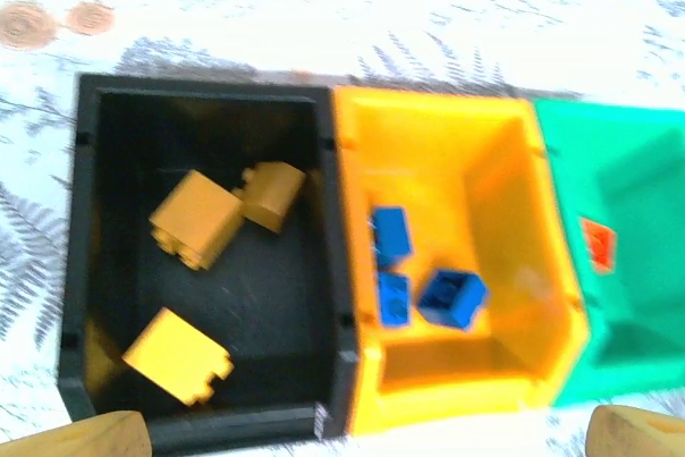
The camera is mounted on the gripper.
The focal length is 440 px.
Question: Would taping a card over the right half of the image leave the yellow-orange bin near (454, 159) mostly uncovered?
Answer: no

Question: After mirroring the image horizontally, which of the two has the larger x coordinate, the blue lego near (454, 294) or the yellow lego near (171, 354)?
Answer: the yellow lego

